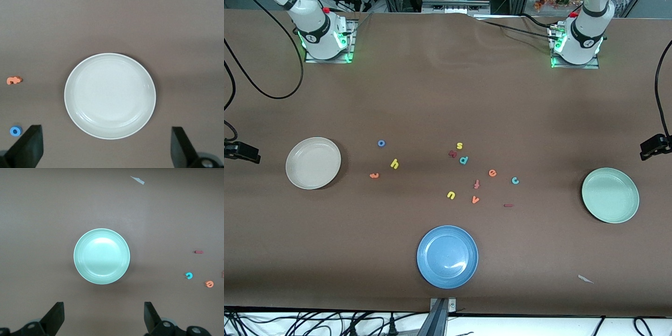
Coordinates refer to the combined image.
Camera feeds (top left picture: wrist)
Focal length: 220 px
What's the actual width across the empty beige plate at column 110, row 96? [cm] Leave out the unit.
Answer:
20.0
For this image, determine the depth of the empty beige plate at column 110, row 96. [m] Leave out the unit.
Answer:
0.493
